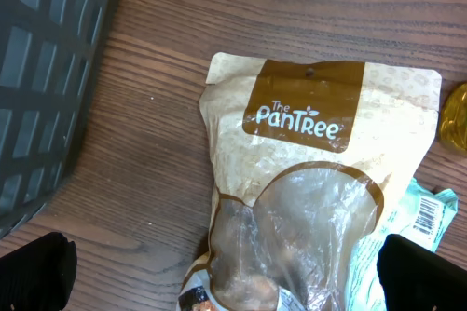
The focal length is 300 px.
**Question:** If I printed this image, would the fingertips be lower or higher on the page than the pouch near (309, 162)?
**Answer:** The fingertips are lower in the image.

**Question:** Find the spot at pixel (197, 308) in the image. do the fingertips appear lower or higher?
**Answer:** In the image, the fingertips appear higher than the spot at pixel (197, 308).

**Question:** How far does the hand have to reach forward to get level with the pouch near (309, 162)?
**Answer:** The remaining forward travel before the fingers are even with the pouch near (309, 162) is 10.3 centimetres.

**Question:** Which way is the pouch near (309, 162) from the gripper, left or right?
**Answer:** In the photo, the pouch near (309, 162) is found to the right of the gripper.

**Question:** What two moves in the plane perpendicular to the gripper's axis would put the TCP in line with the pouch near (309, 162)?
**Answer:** In the end effector's frame, pointing the fingers straight at the pouch near (309, 162) calls for a shift of 6.1 centimetres right and 2.6 centimetres down.

